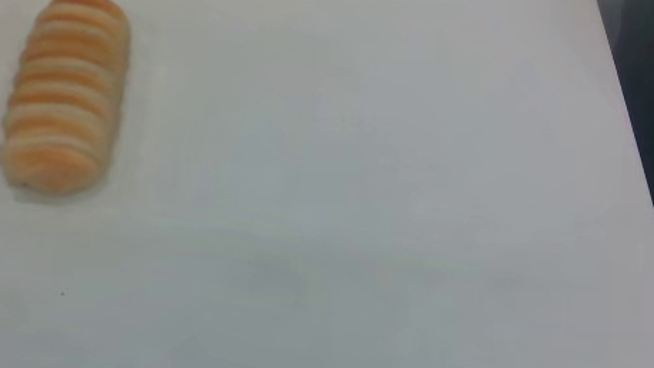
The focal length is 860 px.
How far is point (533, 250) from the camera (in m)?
0.526
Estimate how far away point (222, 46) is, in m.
0.591
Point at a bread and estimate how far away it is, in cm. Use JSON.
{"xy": [60, 123], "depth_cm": 49.3}
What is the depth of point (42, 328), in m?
0.472
